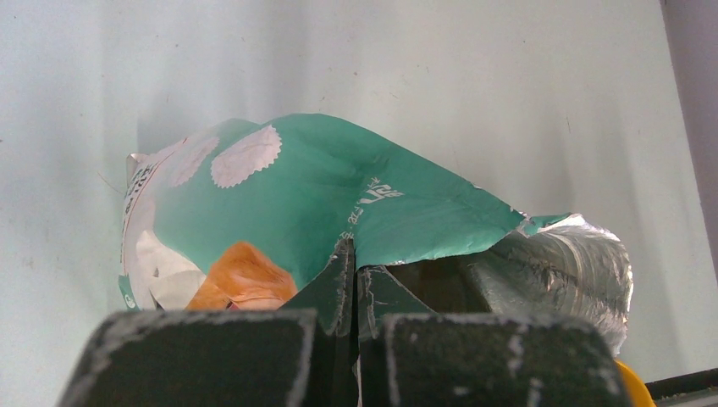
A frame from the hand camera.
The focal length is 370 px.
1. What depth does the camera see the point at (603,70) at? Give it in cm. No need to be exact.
60 centimeters.
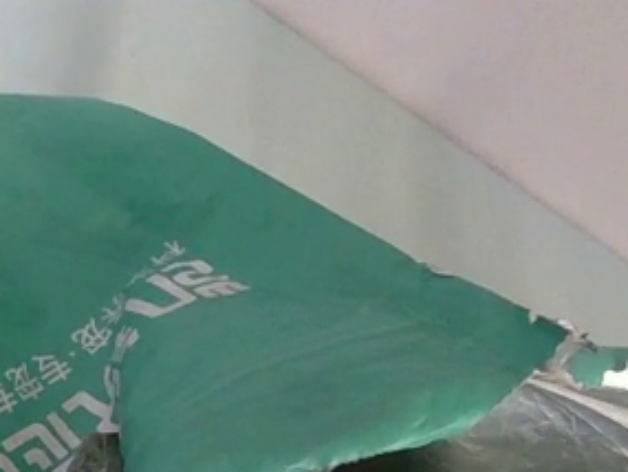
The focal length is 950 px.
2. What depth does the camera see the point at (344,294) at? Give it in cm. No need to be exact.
14 centimeters.
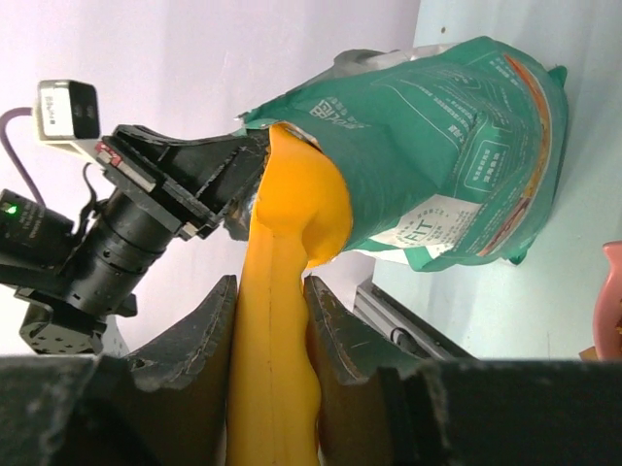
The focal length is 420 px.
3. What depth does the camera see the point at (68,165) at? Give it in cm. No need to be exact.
69 centimeters.
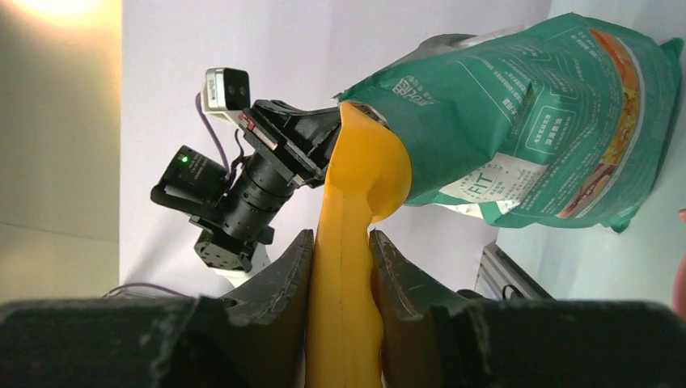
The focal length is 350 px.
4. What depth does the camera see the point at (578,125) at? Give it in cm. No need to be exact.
24 centimeters.
